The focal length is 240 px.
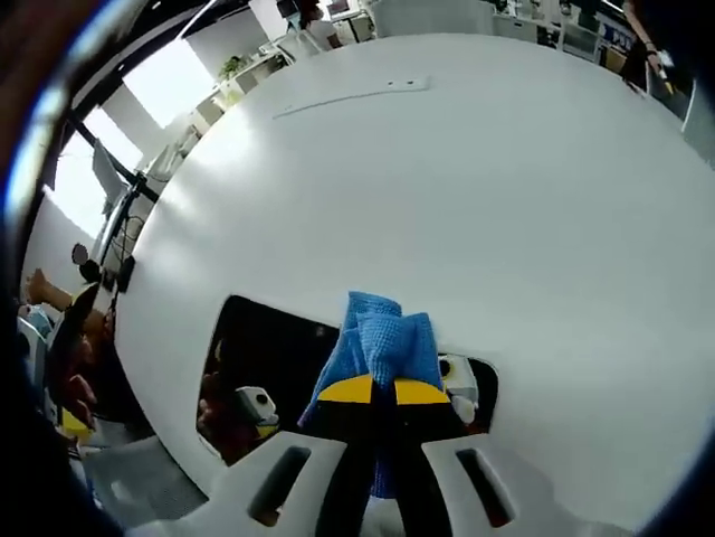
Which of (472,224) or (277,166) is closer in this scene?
(472,224)

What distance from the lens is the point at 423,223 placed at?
0.545 feet

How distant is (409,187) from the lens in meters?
0.183

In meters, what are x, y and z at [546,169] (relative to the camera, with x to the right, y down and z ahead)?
(0.163, -0.095, 0.155)

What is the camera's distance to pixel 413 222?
16.9 centimetres

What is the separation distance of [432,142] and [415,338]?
0.616ft

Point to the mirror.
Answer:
[269,364]

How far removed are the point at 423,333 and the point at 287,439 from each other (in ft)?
0.255

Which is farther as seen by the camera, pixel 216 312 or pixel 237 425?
pixel 216 312

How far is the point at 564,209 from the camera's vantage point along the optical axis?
0.137m

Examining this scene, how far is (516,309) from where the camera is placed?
124 millimetres

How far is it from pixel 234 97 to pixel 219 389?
4281 mm

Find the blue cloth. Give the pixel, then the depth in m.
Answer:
(375, 349), 0.102 m

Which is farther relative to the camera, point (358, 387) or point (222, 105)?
point (222, 105)

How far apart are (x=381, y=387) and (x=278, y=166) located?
0.270 metres

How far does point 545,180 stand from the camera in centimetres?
15.1

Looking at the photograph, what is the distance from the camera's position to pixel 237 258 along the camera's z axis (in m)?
0.210

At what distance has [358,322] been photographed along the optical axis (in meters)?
0.120

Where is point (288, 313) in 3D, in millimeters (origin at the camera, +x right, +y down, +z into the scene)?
(-59, 30, 165)
